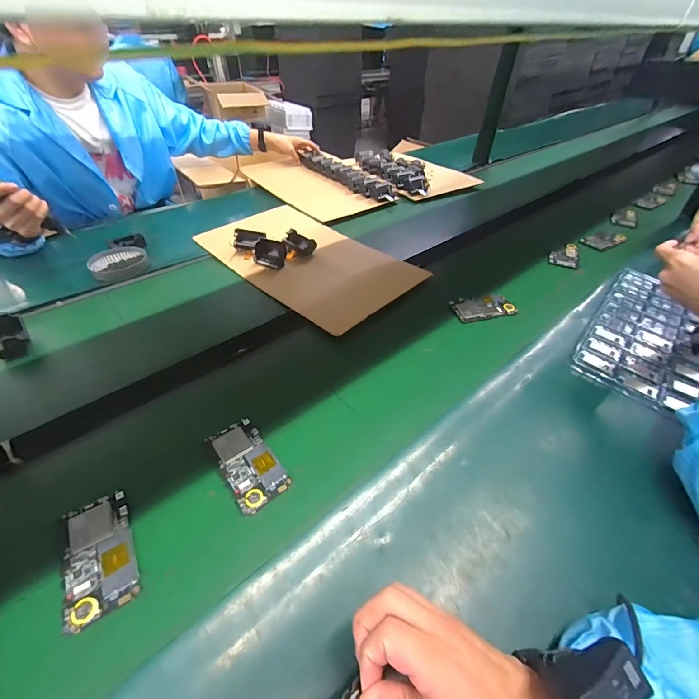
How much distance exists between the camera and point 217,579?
35.6 centimetres

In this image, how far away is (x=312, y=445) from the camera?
477 mm

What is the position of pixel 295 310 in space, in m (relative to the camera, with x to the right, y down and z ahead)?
(-0.105, -0.074, 0.674)

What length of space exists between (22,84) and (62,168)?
16.3 cm

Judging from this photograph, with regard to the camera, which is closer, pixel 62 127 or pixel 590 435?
pixel 590 435

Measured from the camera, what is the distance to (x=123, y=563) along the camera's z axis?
36.2cm

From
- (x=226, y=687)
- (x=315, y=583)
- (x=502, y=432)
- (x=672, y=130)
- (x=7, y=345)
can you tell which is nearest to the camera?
(x=226, y=687)

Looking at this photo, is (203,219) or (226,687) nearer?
(226,687)

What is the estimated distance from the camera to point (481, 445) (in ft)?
1.560

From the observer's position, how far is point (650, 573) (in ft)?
1.269

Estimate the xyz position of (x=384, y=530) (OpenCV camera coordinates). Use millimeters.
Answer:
(39, 203, 393)

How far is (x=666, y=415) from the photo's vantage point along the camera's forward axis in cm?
51.1

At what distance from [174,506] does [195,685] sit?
17.4 centimetres

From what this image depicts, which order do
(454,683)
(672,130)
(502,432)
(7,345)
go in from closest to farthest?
1. (454,683)
2. (502,432)
3. (7,345)
4. (672,130)

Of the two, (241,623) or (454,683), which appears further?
(241,623)

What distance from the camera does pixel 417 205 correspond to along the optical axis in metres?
1.101

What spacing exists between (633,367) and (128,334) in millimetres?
910

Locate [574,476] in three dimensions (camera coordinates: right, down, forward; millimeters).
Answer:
(292, 164, 455)

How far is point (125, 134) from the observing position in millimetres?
916

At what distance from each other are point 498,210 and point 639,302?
19.89 inches

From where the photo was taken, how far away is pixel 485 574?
36.7cm

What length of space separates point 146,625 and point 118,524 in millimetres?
110

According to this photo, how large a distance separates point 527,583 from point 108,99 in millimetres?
1283
